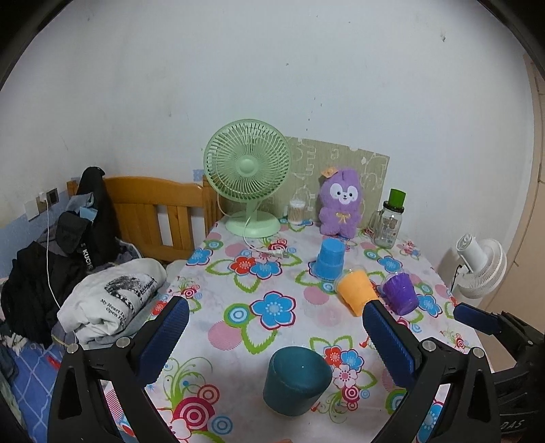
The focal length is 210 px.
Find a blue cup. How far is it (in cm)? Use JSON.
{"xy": [329, 259], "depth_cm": 43.4}
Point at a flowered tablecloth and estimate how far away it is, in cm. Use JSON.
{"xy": [238, 327], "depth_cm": 33.0}
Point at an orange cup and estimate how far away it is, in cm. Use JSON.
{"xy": [356, 293], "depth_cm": 35.7}
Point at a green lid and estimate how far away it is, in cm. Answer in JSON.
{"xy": [396, 198], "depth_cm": 55.0}
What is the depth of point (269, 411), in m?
0.203
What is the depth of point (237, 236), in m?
0.604
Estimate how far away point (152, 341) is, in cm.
6.8
